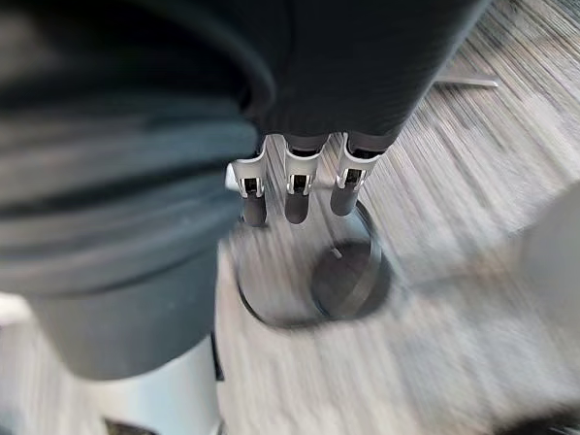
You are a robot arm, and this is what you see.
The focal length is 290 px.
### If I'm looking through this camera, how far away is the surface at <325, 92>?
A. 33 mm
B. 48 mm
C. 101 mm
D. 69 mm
D

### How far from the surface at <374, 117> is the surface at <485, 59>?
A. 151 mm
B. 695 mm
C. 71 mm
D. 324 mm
B

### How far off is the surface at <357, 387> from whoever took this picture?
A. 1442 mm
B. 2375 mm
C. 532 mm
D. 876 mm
C

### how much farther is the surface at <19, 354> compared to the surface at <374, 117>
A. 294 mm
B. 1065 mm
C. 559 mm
B

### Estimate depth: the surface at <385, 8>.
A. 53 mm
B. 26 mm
A

